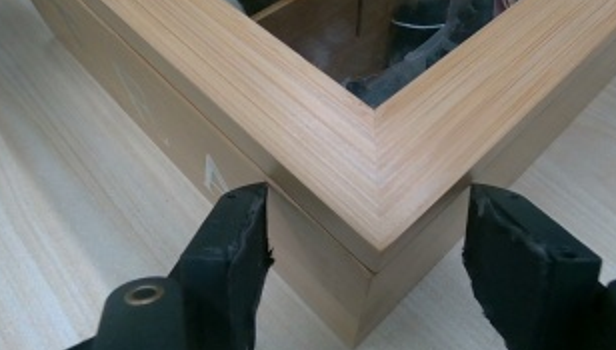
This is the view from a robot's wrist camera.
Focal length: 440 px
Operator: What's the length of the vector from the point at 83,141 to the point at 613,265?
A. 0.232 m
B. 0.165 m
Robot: A.
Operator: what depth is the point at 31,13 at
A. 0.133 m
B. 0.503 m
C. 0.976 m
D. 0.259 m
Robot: D.
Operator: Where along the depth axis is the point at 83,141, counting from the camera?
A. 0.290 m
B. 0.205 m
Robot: B.
